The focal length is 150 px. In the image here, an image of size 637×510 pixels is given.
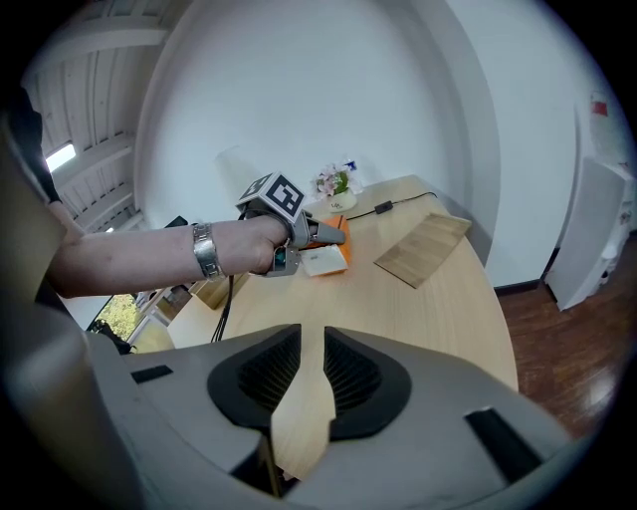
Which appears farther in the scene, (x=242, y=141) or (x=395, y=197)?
(x=242, y=141)

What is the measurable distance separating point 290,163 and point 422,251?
0.832 metres

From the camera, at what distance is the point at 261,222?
204 mm

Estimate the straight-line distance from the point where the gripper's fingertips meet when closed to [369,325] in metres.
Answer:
0.150

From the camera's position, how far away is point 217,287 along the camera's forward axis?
442mm

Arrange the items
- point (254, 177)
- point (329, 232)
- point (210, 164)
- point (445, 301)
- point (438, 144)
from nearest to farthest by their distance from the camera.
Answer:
1. point (445, 301)
2. point (329, 232)
3. point (254, 177)
4. point (438, 144)
5. point (210, 164)

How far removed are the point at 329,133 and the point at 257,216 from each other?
2.341ft

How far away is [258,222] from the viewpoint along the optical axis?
203 millimetres

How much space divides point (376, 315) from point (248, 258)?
0.688 feet

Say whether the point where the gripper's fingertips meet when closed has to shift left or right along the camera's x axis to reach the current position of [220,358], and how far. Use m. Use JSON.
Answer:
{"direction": "left", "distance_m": 0.040}

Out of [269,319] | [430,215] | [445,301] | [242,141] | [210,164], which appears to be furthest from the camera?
[210,164]

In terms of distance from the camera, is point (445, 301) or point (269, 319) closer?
point (445, 301)

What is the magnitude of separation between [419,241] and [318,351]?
0.300 metres

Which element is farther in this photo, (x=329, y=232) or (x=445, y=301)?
(x=329, y=232)

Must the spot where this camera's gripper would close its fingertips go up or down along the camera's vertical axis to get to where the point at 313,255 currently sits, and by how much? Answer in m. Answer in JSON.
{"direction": "up", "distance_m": 0.048}

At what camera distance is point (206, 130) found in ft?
2.467

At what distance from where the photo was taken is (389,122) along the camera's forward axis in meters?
0.531

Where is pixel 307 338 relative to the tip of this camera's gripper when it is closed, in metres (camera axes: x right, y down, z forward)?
(-0.013, 0.094, 0.133)

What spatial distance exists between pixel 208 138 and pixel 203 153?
0.141m

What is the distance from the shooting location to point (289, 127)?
67.0 centimetres

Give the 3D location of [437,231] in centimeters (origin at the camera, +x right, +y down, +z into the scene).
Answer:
(27.2, -4.9, 29.2)

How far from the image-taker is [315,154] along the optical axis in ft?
2.403

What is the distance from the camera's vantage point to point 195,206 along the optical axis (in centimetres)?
126.7

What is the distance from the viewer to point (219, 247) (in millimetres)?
170

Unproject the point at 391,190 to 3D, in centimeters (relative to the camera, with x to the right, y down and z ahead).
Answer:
(31.6, -27.0, 58.8)

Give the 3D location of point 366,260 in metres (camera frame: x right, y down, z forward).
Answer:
(0.109, 0.017, 0.330)

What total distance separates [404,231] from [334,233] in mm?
198
